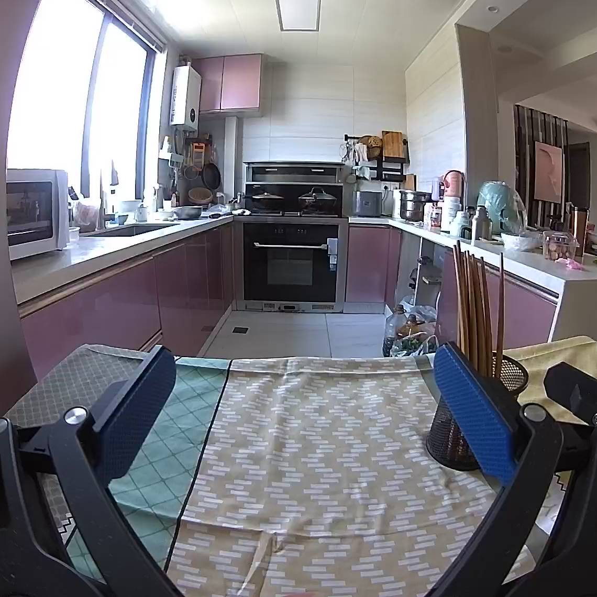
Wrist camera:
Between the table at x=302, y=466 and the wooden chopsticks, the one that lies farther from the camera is the wooden chopsticks.
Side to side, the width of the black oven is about 82.2 cm.
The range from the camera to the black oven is 257.6 cm.
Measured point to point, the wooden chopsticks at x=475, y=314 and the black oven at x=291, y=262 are 229.1 cm apart.
